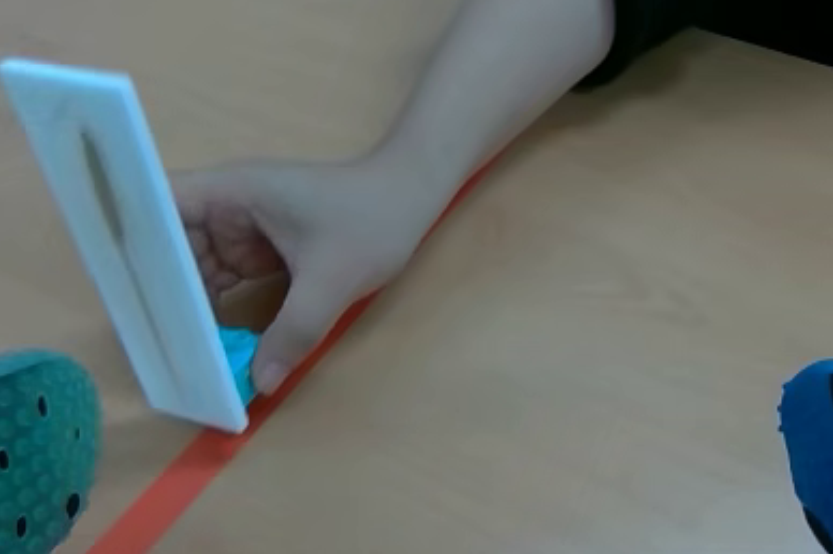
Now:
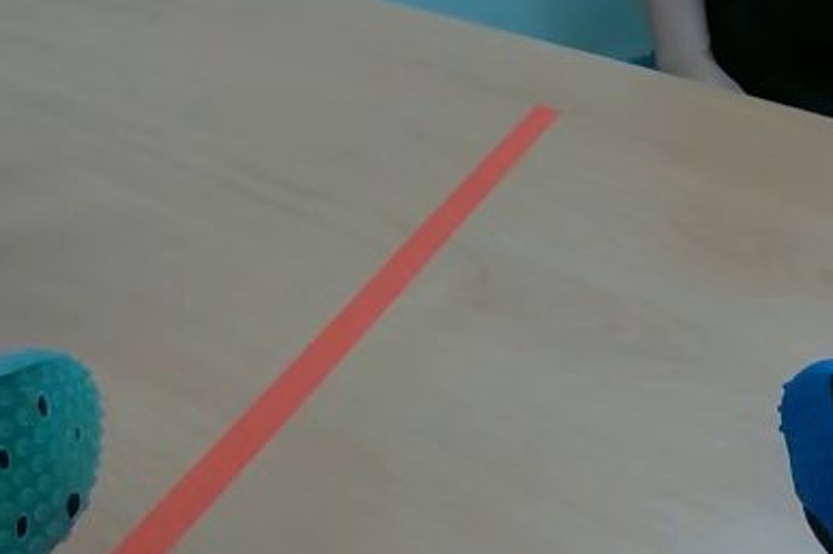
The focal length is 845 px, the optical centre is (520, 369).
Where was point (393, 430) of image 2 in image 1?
[408, 396]
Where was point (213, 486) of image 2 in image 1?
[222, 451]
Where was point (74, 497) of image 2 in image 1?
on the gripper
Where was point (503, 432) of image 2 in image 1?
[521, 400]
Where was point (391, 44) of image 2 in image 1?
out of view
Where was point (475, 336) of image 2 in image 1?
[492, 299]
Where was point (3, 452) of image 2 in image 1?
on the gripper
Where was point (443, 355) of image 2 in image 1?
[459, 319]
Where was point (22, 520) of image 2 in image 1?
on the gripper
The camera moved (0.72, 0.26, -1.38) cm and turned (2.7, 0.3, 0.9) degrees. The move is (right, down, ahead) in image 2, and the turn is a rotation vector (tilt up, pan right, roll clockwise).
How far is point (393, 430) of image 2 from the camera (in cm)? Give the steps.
In image 1: (408, 396)
Lens distortion: small
With the camera's turn undone = (408, 396) rotated by (-2.7, -0.3, -0.9) degrees = (404, 438)
Parallax in x = 404 - 393 = 11 px
Pixels from centre = 404 - 520 = -116 px
Depth = (focal length × move right - pixels from centre × move ahead) / parallax = (845 × 0.72 - (-116) × (-1.38)) / 11 = (608.4 - 160.08) / 11 = 448.32 / 11 = 40.8 cm
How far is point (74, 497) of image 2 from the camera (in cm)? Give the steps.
In image 1: it moves with the camera, so can't triangulate
Estimated depth ≈ 10.9 cm
